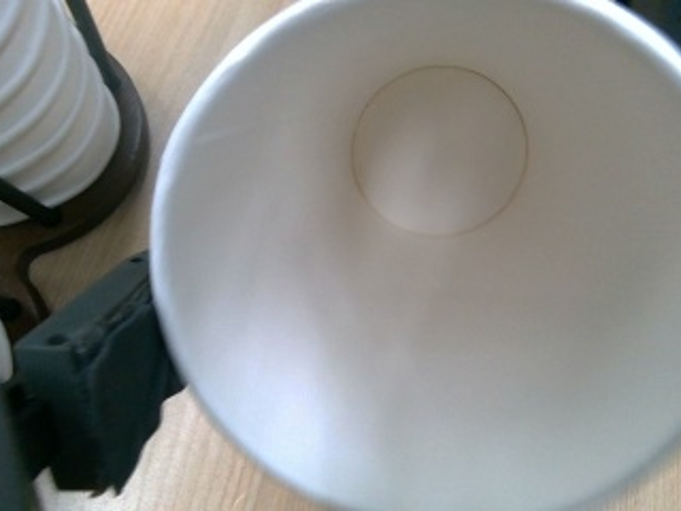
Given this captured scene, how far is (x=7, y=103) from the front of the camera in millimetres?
138

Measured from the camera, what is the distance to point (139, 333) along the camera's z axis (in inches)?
2.80

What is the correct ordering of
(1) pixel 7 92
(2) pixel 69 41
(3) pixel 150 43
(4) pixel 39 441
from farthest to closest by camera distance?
(3) pixel 150 43 > (2) pixel 69 41 > (1) pixel 7 92 > (4) pixel 39 441

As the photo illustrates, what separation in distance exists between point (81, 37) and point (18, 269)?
0.298ft

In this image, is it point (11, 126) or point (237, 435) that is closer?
point (237, 435)

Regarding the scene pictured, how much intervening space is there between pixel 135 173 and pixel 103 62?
45 millimetres

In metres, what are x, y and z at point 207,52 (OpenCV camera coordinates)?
(-0.064, -0.099, 0.226)

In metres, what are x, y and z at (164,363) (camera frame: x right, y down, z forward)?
(-0.029, 0.018, 0.077)

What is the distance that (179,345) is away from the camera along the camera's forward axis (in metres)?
0.075

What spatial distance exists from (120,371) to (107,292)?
0.046 feet

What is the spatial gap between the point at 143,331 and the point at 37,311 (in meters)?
0.133

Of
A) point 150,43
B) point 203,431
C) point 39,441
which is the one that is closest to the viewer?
point 39,441

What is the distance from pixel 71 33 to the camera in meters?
0.160

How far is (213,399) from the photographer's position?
0.077 m

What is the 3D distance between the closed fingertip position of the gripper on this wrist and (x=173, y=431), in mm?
116

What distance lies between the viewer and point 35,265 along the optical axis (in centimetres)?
18.9

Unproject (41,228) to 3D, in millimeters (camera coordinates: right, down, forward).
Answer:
(-116, -10, 183)

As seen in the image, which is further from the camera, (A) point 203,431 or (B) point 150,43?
(B) point 150,43

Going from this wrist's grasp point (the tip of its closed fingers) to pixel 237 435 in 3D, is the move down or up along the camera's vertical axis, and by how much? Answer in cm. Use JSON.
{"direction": "down", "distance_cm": 2.2}

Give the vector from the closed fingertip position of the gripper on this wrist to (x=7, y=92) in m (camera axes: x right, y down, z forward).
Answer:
(-0.110, -0.054, 0.023)

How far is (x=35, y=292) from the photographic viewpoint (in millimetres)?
183

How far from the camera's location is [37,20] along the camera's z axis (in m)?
0.139

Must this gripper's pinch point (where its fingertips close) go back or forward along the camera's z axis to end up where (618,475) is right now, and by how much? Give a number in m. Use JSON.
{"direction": "back", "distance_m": 0.044}

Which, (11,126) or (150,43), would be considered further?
(150,43)

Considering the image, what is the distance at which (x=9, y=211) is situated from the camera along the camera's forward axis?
0.571 feet

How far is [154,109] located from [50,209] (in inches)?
2.60
